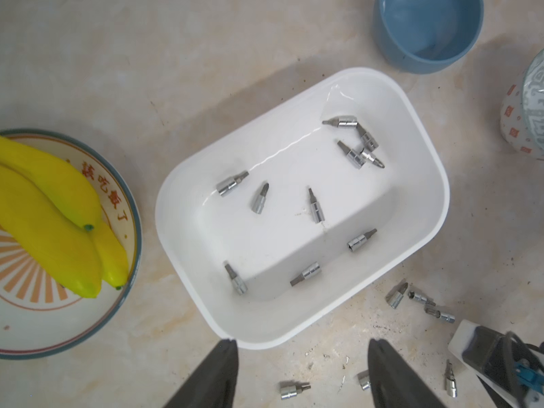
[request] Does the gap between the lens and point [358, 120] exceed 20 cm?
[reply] yes
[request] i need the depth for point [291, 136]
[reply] Around 24.6 cm.
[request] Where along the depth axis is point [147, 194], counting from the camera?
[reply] It's roughly 25.6 cm from the lens.
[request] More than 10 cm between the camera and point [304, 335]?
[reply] yes
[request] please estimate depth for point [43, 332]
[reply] 23.8 cm from the camera.
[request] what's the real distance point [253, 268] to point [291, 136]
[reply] About 14.0 cm, straight-line.
